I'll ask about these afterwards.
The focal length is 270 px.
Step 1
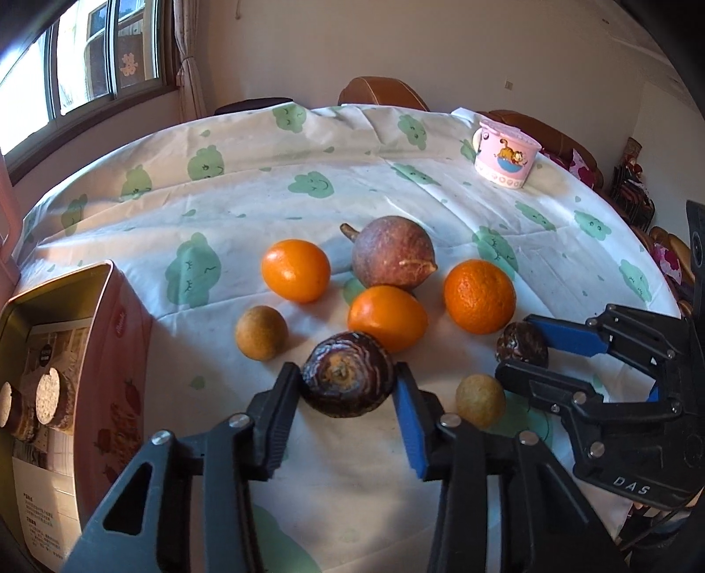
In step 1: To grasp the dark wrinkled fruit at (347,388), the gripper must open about 3.8 cm.
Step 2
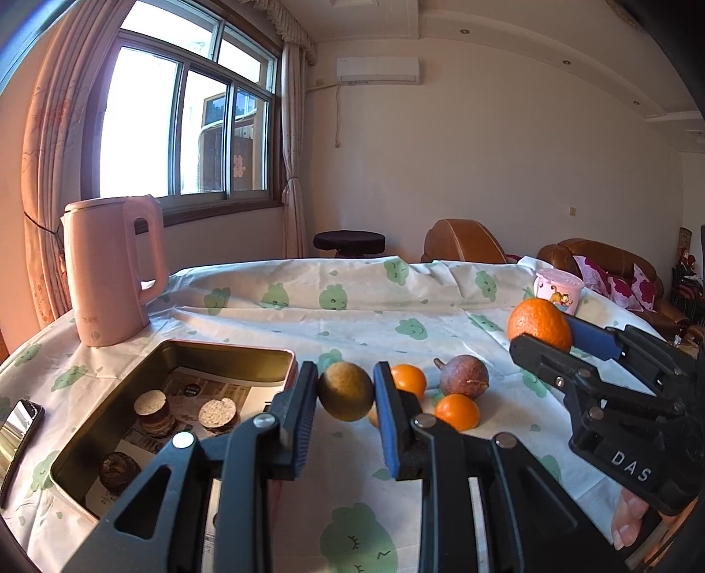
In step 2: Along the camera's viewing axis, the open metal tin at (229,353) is 24.0 cm out.
